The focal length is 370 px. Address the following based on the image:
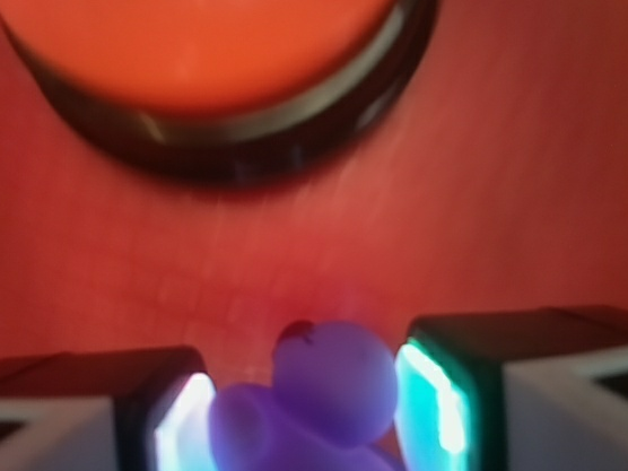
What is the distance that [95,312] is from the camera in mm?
81

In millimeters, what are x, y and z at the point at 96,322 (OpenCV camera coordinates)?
(-49, 20, 81)

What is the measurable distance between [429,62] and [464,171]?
2.5 cm

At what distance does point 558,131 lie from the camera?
3.30 inches

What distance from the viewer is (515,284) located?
83mm

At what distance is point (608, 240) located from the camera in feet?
0.276

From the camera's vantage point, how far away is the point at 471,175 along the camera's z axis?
3.27 inches

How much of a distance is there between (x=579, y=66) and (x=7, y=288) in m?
0.144

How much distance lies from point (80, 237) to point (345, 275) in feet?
0.196

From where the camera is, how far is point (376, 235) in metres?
0.082

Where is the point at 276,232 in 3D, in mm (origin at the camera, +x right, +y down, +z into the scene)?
(-8, -1, 82)

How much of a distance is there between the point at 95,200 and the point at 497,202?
0.090 metres

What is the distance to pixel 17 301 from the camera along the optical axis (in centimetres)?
8.1

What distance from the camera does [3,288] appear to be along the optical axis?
0.080 metres

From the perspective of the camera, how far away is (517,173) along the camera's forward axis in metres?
0.084

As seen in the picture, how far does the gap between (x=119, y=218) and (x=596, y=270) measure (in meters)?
0.110

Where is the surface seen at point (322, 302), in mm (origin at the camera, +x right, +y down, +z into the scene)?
(2, 15, 82)
